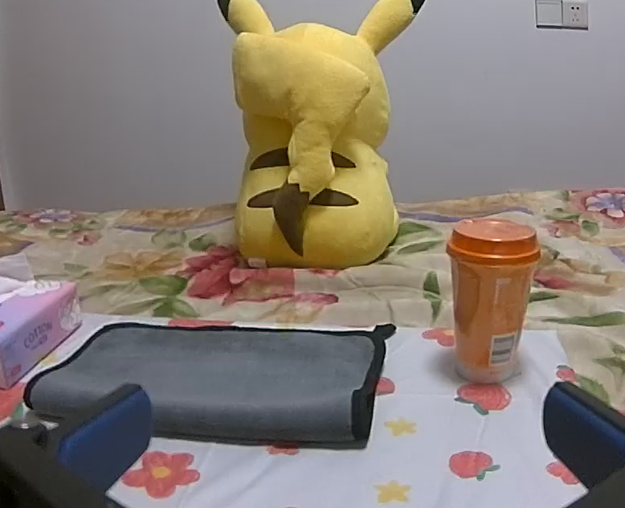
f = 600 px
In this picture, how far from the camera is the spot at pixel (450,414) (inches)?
Roughly 18.7 inches
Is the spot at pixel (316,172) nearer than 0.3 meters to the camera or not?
No
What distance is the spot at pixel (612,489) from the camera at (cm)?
Roughly 6.6 centimeters
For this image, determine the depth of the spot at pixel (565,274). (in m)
Roughly 0.790 meters
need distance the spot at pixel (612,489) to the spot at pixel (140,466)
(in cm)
Roughly 41.6 centimeters
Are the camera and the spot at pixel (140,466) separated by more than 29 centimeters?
Yes
